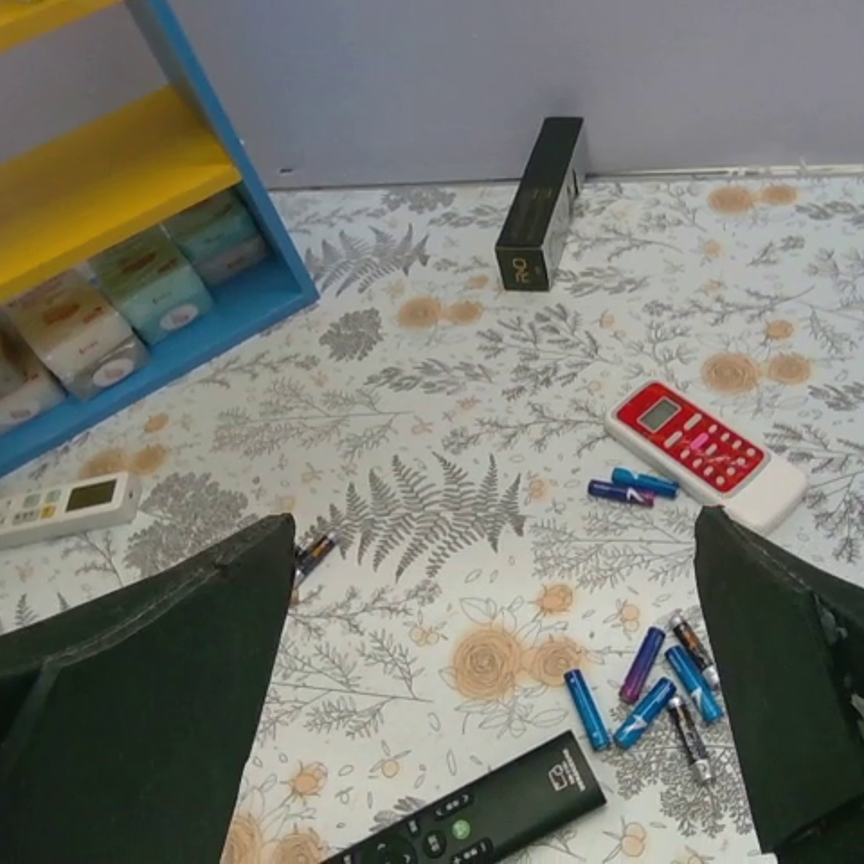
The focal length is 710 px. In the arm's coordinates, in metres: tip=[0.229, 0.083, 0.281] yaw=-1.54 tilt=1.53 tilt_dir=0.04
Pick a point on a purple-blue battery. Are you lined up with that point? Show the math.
Purple-blue battery: pixel (650, 648)
Where the gripper would land if lowered straight down: (600, 789)
Offset right in the image ≈ 0.033 m
Offset up in the image ≈ 0.072 m
Image right, in the arm's axes = (cos(yaw), sin(yaw)) = (cos(-1.54), sin(-1.54)) = (0.031, -1.000)
Image up, in the arm's axes = (-sin(yaw), cos(yaw)) = (1.000, 0.031)
Move = offset right × image right + offset up × image up = 0.033 × (0.031, -1.000) + 0.072 × (1.000, 0.031) = (0.073, -0.031) m
Target = tip + move = (0.229, 0.083) + (0.073, -0.031) = (0.302, 0.052) m
Length of the move = √(0.073² + (-0.031)²) = 0.079 m
Lined up (within 0.02 m)? 0.079 ≥ 0.02, so no
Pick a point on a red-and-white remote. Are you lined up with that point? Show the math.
Red-and-white remote: pixel (726, 468)
Where the gripper would land if lowered straight down: (600, 789)
Offset right in the image ≈ 0.094 m
Offset up in the image ≈ 0.179 m
Image right, in the arm's axes = (cos(yaw), sin(yaw)) = (cos(-1.54), sin(-1.54)) = (0.031, -1.000)
Image up, in the arm's axes = (-sin(yaw), cos(yaw)) = (1.000, 0.031)
Move = offset right × image right + offset up × image up = 0.094 × (0.031, -1.000) + 0.179 × (1.000, 0.031) = (0.182, -0.088) m
Target = tip + move = (0.229, 0.083) + (0.182, -0.088) = (0.411, -0.005) m
Length of the move = √(0.182² + (-0.088)²) = 0.202 m
Lined up (within 0.02 m)? 0.202 ≥ 0.02, so no
